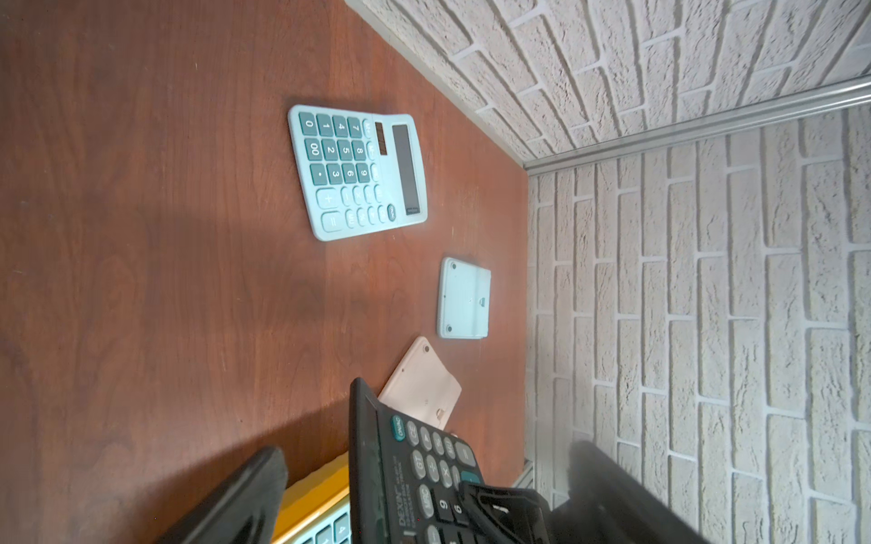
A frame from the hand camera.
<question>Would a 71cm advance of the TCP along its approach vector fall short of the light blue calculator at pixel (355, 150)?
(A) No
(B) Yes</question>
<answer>(A) No</answer>
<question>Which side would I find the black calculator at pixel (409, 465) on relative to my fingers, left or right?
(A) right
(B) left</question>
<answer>(B) left</answer>
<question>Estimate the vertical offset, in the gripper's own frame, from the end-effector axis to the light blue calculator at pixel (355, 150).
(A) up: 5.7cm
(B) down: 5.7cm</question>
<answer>(A) up: 5.7cm</answer>
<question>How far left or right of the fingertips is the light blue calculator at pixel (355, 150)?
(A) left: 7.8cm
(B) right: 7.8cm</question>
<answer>(A) left: 7.8cm</answer>
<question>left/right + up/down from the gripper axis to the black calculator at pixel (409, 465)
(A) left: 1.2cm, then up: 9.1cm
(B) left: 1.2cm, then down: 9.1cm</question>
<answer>(B) left: 1.2cm, then down: 9.1cm</answer>
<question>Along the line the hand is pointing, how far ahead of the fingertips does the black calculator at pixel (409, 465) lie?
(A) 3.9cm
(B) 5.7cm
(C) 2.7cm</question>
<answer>(B) 5.7cm</answer>
